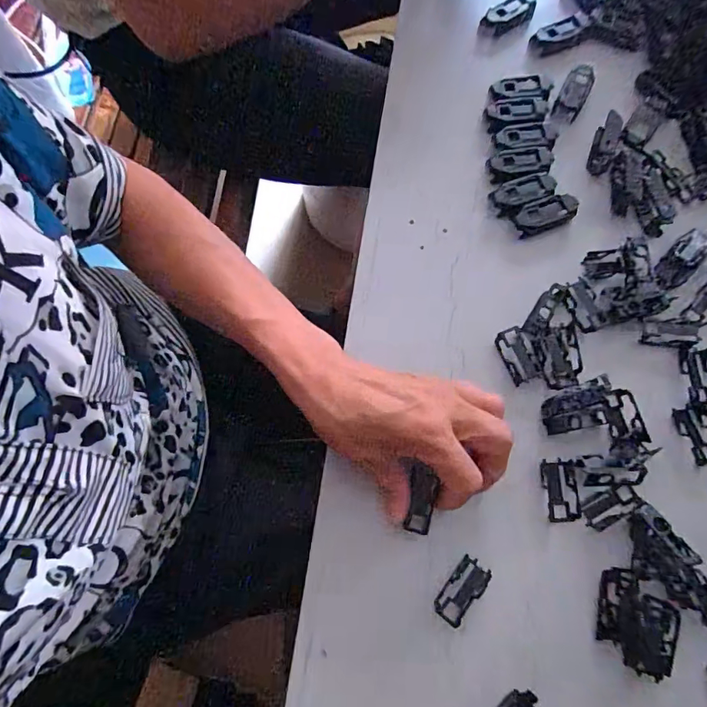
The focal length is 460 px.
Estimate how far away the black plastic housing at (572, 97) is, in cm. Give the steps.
Edges: (588, 64), (560, 122)
True size ≈ 5.3 cm
Size in pixels = √((588 − 560)² + (122 − 64)²) = 64 px
Depth = focal length × true size ÷ size in pixels = 460 × 5.3 ÷ 64 = 38.1 cm
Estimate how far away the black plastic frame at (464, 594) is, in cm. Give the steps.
Edges: (480, 565), (441, 618)
True size ≈ 4.2 cm
Size in pixels = √((480 − 441)² + (618 − 565)²) = 66 px
Depth = focal length × true size ÷ size in pixels = 460 × 4.2 ÷ 66 = 29.3 cm
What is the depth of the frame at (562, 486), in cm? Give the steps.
Edges: (557, 459), (566, 522)
True size ≈ 4.3 cm
Size in pixels = √((566 − 557)² + (522 − 459)²) = 64 px
Depth = focal length × true size ÷ size in pixels = 460 × 4.3 ÷ 64 = 30.9 cm
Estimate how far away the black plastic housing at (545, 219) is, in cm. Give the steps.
Edges: (514, 226), (578, 202)
True size ≈ 5.3 cm
Size in pixels = √((578 − 514)² + (226 − 202)²) = 68 px
Depth = focal length × true size ÷ size in pixels = 460 × 5.3 ÷ 68 = 35.9 cm
